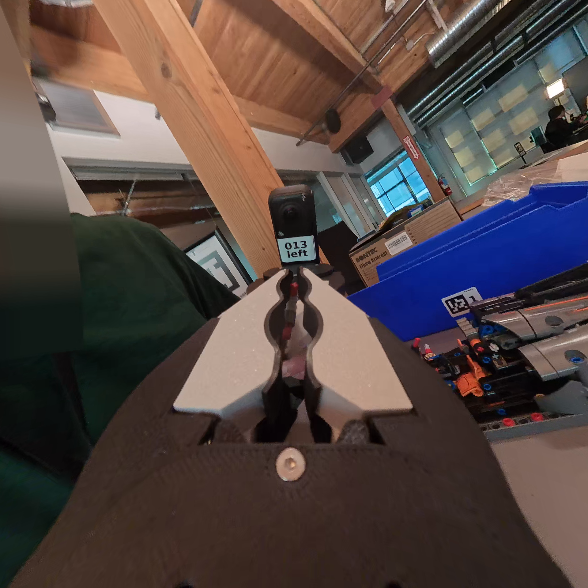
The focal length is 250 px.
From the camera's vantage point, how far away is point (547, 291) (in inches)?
7.04

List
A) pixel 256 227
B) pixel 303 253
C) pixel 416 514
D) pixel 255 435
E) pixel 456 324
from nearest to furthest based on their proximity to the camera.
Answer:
pixel 416 514 → pixel 303 253 → pixel 255 435 → pixel 456 324 → pixel 256 227

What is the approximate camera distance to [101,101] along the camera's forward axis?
6.680 feet

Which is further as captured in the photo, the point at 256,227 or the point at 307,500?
the point at 256,227

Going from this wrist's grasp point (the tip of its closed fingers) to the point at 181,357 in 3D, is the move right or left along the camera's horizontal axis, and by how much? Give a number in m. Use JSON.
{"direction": "left", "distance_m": 0.036}

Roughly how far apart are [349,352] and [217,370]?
0.136ft

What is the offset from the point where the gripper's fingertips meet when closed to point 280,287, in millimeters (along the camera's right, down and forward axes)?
(-7, 12, -38)

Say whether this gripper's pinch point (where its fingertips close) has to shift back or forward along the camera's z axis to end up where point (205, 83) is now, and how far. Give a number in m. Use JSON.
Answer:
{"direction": "forward", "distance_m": 0.597}

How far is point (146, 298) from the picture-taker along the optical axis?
12.19 inches

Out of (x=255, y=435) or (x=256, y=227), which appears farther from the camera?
(x=256, y=227)

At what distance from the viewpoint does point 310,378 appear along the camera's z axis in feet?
0.235

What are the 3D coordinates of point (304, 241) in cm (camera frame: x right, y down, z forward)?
(1.1, -5.6, 26.3)

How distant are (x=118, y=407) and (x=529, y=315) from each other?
0.352m

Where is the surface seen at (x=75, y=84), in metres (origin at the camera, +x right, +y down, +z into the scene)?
(-1.695, -1.626, 1.914)

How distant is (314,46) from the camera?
3.188m

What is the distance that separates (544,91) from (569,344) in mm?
7448

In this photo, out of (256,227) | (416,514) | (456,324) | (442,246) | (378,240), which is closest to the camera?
(416,514)

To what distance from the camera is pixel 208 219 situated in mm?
3768

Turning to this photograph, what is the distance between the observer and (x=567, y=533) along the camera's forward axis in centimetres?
11.4

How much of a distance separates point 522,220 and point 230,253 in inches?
30.01

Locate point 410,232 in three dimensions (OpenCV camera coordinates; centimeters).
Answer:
(30.6, -16.2, 64.7)

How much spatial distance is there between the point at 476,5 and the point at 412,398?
5113 mm

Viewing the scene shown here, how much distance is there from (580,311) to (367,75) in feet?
16.429

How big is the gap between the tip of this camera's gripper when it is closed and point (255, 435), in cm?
25.8

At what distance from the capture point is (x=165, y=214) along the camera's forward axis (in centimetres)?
352.7

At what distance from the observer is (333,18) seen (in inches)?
118.13

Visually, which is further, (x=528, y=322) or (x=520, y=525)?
(x=528, y=322)
